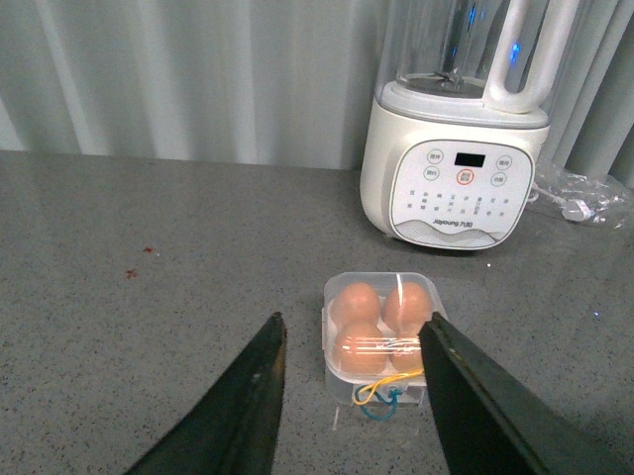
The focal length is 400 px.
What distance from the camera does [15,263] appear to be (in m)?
0.432

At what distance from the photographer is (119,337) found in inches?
13.71

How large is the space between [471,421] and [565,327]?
390 millimetres

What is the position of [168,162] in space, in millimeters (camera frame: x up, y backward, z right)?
(142, -696, -261)

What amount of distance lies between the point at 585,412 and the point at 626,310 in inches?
6.92

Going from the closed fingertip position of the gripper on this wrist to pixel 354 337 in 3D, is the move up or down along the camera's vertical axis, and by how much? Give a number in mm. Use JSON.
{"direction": "down", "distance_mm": 47}

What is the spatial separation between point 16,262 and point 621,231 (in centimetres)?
80.2

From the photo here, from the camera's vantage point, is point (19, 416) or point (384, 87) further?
point (384, 87)

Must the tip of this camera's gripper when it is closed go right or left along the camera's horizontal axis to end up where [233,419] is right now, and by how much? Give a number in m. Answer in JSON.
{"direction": "left", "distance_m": 0.023}

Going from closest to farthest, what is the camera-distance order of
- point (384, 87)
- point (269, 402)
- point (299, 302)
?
point (269, 402) → point (299, 302) → point (384, 87)

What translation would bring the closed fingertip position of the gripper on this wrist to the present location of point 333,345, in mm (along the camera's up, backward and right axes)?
(-55, -191, 3)

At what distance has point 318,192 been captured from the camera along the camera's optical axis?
0.628m

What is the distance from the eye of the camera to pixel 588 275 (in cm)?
47.6

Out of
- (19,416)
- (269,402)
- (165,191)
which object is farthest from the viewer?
(165,191)

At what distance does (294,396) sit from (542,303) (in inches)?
11.57

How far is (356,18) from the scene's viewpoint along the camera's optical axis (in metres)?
0.576

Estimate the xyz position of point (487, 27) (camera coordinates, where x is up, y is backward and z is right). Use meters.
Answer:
(0.247, -0.447, 0.195)

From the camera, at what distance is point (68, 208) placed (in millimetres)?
540

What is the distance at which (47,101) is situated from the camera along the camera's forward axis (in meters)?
0.651

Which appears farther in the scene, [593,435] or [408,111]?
[408,111]

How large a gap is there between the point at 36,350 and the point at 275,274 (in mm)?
228

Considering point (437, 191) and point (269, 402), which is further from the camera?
point (437, 191)

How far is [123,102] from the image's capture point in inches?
25.48

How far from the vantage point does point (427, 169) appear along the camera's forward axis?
415 millimetres

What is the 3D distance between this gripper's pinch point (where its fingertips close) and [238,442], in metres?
0.047

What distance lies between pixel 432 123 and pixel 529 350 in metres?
0.239

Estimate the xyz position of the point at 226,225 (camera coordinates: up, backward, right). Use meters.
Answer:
(0.024, -0.525, -0.120)
